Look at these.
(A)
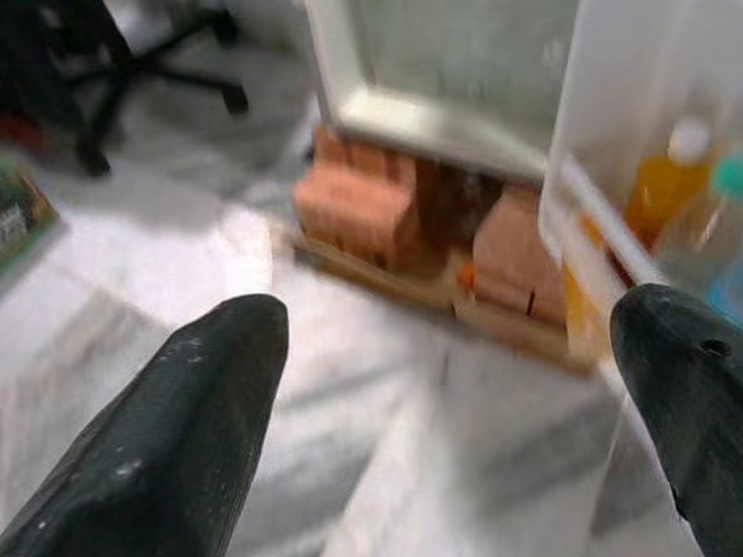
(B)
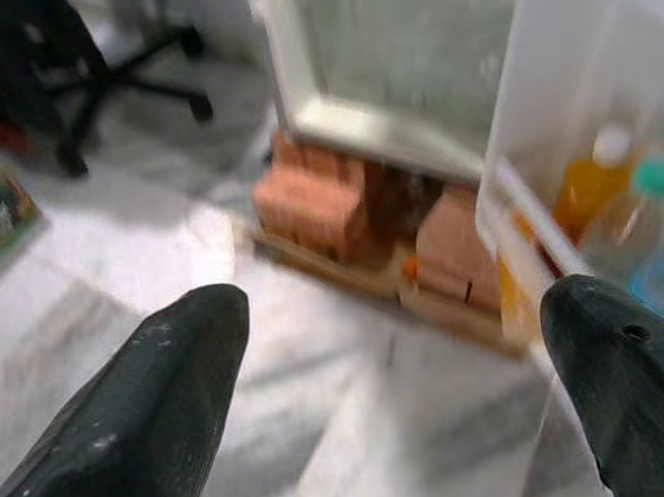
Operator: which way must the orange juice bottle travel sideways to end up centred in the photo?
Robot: left
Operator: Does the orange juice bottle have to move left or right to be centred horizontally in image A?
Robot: left
